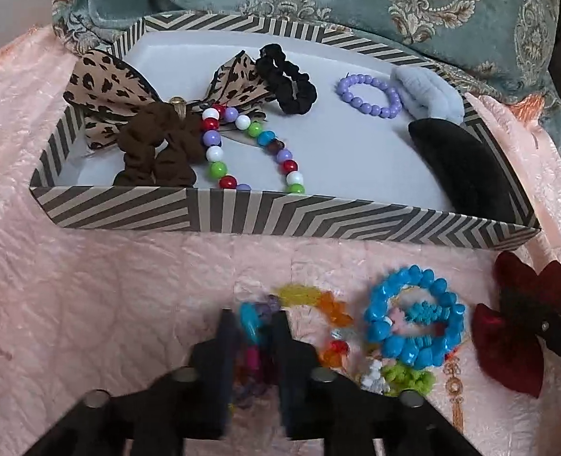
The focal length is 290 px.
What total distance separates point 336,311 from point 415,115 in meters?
0.208

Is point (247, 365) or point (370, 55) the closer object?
point (247, 365)

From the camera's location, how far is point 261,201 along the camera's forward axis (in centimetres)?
11.9

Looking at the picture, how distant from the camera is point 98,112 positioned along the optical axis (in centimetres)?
14.0

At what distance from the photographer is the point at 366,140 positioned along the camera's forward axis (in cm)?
20.9

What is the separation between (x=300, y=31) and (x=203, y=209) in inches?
9.43

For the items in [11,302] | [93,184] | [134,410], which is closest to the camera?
[134,410]

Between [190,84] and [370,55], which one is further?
[370,55]

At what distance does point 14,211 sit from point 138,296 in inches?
3.49

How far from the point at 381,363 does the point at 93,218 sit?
0.489 feet

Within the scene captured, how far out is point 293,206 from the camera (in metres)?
0.124

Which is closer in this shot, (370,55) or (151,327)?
(151,327)

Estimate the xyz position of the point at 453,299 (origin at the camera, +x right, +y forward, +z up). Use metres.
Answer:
(0.098, 0.141, -0.038)

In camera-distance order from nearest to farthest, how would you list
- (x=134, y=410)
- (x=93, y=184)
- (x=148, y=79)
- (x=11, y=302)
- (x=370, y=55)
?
(x=134, y=410), (x=11, y=302), (x=93, y=184), (x=148, y=79), (x=370, y=55)

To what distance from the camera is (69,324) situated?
10.0 centimetres

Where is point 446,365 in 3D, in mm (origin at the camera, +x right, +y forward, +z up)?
(92, 127, -71)

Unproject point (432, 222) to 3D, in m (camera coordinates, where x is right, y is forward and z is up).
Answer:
(0.082, 0.142, 0.004)

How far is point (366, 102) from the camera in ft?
0.791

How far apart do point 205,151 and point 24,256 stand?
0.114m

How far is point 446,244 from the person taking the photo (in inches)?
6.58

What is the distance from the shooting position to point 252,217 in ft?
0.427

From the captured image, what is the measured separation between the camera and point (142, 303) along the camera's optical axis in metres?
0.114

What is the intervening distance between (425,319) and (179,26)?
31.6 cm
